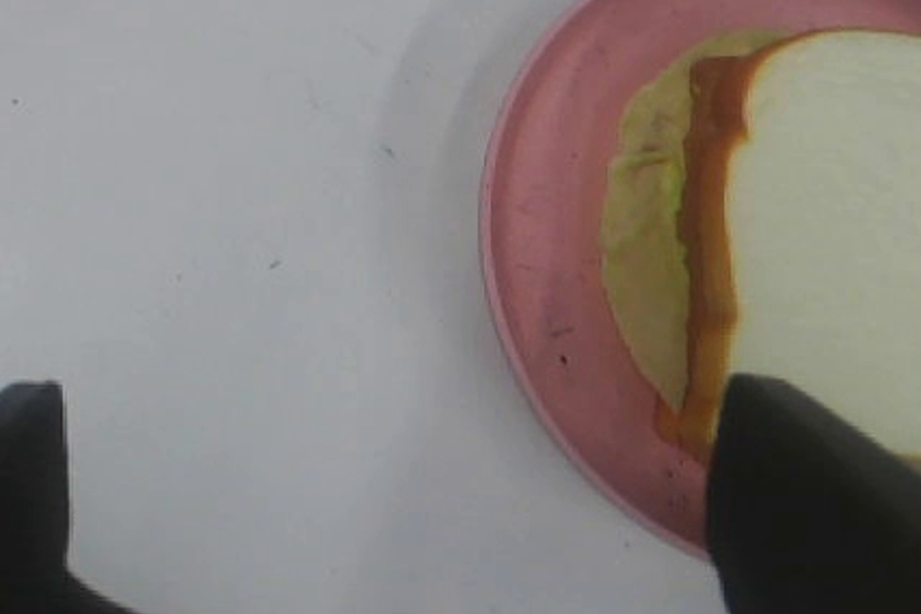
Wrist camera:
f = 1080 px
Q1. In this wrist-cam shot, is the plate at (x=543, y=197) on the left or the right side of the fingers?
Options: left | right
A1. right

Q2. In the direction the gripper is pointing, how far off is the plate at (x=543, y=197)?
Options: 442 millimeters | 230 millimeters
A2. 230 millimeters

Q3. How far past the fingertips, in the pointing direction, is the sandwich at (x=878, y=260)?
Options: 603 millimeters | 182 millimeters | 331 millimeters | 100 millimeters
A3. 182 millimeters

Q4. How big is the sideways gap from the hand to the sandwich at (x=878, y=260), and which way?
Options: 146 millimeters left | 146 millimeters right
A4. 146 millimeters right

